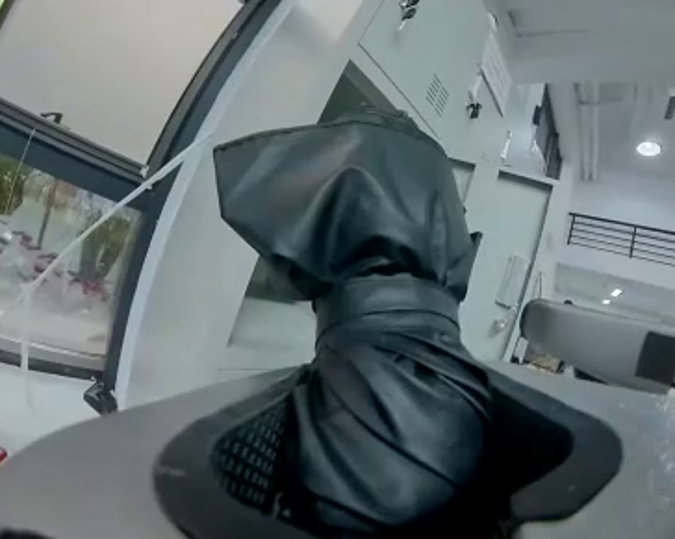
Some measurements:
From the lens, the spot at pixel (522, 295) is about 41.1 centimeters away.
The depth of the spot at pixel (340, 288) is 10.3 centimeters.
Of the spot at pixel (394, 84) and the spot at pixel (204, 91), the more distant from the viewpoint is the spot at pixel (204, 91).
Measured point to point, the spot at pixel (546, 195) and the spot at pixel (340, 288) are 49.4 centimeters apart.
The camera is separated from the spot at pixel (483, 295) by 44.2 centimeters.
